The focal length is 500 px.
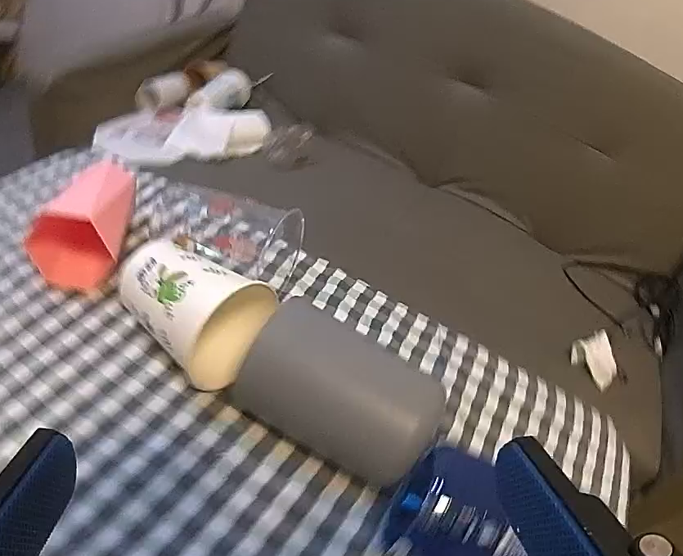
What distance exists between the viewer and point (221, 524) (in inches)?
9.20

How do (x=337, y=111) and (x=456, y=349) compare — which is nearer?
(x=456, y=349)

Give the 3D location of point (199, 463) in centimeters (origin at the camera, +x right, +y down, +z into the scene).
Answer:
(-7.6, 10.2, 25.7)

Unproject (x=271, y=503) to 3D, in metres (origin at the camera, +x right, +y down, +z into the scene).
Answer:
(-0.035, 0.121, 0.252)

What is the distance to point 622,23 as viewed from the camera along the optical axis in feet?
2.860

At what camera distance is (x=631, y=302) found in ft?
3.051

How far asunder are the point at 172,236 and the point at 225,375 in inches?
4.12

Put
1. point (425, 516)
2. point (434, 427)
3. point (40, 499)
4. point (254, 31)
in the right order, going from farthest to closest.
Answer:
point (254, 31) > point (434, 427) > point (425, 516) > point (40, 499)

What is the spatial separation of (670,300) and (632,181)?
257 millimetres

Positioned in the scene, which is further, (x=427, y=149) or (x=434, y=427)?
(x=427, y=149)

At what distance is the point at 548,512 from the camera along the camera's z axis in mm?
84

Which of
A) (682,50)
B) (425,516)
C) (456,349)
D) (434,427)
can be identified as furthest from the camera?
(682,50)

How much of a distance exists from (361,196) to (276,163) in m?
0.176

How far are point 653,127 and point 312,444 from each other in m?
0.974

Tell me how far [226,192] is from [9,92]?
1.511 m

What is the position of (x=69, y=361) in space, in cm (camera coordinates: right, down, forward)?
(-16.8, 5.2, 27.8)

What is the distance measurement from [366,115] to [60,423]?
0.972m

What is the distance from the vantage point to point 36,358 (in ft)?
0.891

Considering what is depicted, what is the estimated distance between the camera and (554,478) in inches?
3.53

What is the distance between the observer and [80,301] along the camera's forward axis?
0.318 meters

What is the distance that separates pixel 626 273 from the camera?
3.199 ft

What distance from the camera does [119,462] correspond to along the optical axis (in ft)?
0.792

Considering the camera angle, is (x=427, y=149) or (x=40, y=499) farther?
(x=427, y=149)
